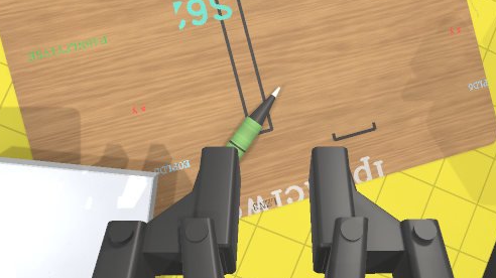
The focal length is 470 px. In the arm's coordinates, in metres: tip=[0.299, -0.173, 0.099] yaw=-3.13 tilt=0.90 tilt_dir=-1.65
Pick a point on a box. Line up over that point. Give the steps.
Box: pixel (40, 246)
Where the gripper would land if lowered straight down: (241, 134)
Gap right in the picture: about -0.118 m
Gap up in the picture: about -0.065 m
Picture right, in the arm's axes = (cos(yaw), sin(yaw)) = (cos(-3.13), sin(-3.13)) = (-1.000, -0.012)
Picture up, in the arm's axes = (-sin(yaw), cos(yaw)) = (0.012, -1.000)
Move = gap right * picture right + gap up * picture up = -0.118 * (-1.000, -0.012) + (-0.065) * (0.012, -1.000) = (0.117, 0.066) m
Target = tip + move = (0.299, -0.173) + (0.117, 0.066) = (0.416, -0.107) m
Length of the move = sqrt(0.117^2 + 0.066^2) = 0.134 m
Lined up before moving (within 0.02 m)? 0.134 >= 0.02, so no
